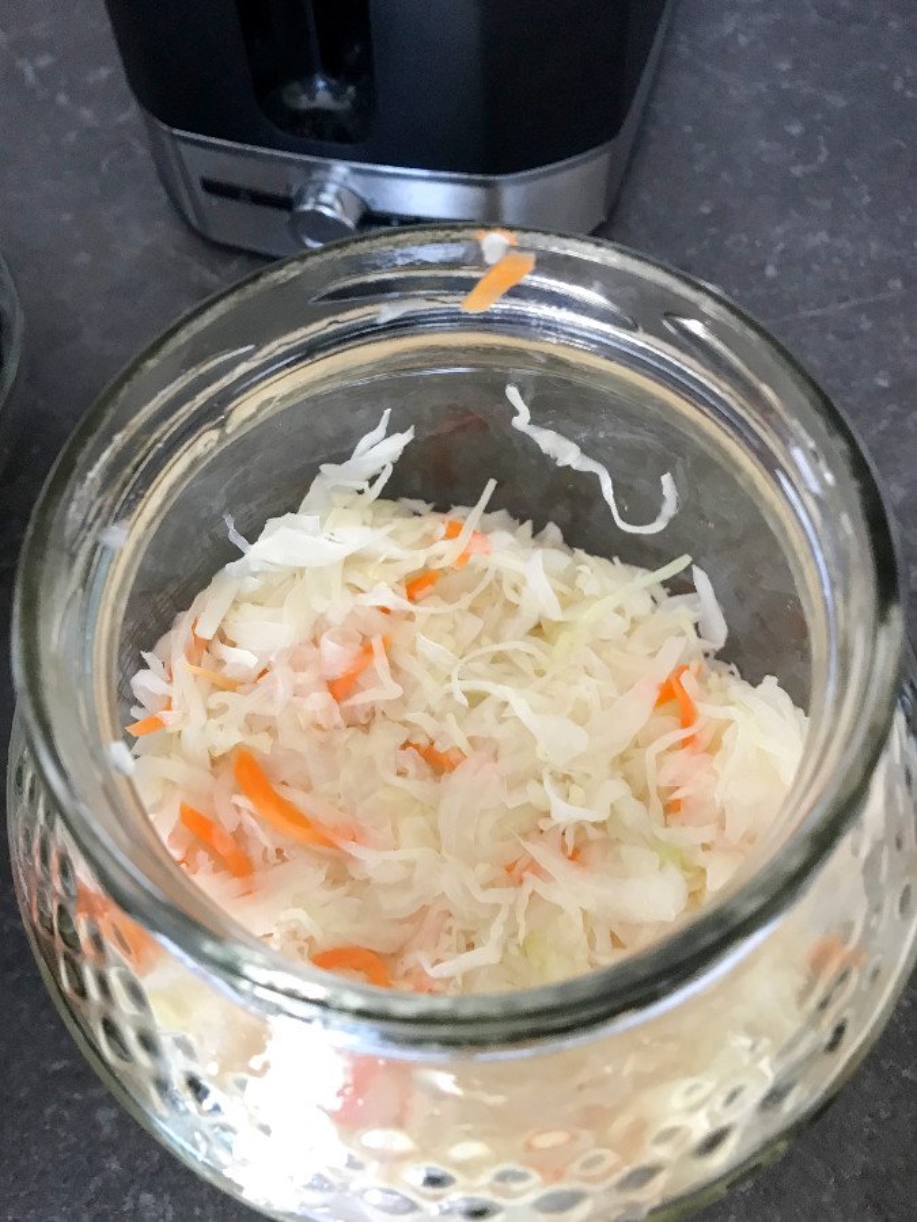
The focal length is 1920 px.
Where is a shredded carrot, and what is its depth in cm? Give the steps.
Location: (275, 803)
Edge pixels: (232, 758), (322, 847)
Apparent span = sqrt((322 - 232)**2 + (847 - 758)**2) = 127 px
Physical span ~ 1.7 cm
Distance from the camera = focal length * physical span / apparent span = 1920 * 1.7 / 127 = 25.7 cm
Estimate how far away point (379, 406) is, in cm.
27.8
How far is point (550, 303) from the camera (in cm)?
25.4
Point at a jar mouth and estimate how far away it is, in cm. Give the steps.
Location: (515, 1006)
Edge pixels: (19, 694), (882, 742)
Apparent span = sqrt((882 - 19)**2 + (742 - 694)**2) = 864 px
Physical span ~ 9.4 cm
Distance from the camera = focal length * physical span / apparent span = 1920 * 9.4 / 864 = 20.9 cm
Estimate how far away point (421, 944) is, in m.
0.24
